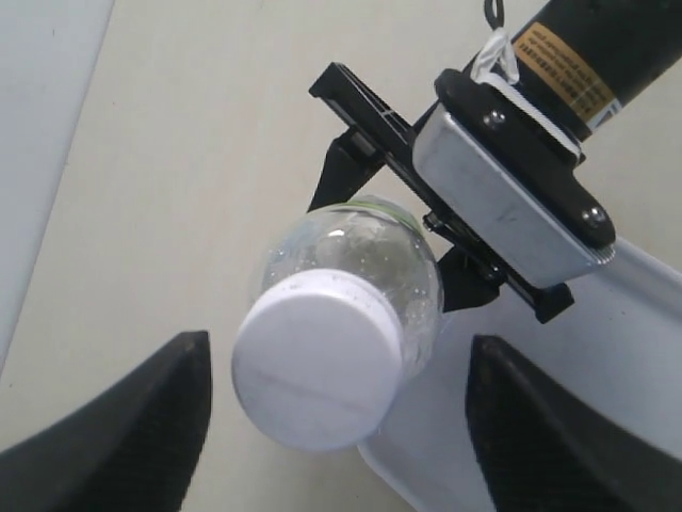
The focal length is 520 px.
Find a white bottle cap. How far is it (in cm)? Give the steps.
Pixel: (318, 356)
Edges: (317, 270), (317, 450)
Size in the image = 450 − 270 = 180 px
Real size ≈ 3.5 cm
Distance = focal length × real size / size in the image = 520 × 3.5 / 180 = 10.1 cm
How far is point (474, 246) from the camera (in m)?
0.230
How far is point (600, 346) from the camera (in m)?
0.301
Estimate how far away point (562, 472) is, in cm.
7.6
